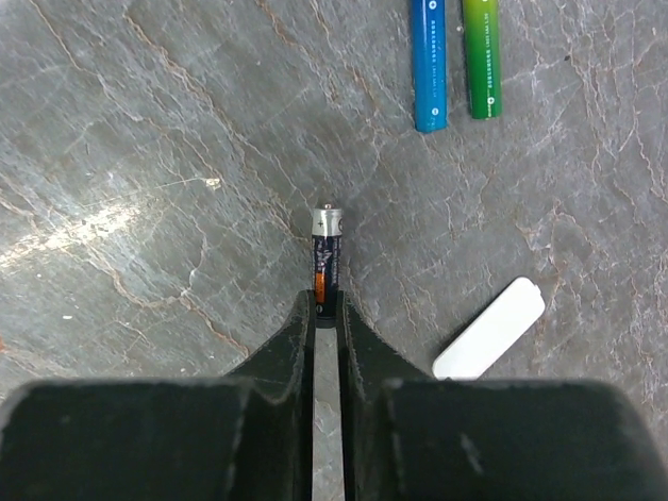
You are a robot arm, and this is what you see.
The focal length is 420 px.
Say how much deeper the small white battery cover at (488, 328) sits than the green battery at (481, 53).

5.2 centimeters.

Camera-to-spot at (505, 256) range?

17.9 centimeters.

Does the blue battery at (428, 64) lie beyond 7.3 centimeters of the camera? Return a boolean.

True

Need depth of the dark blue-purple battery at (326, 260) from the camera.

14.2 centimeters.

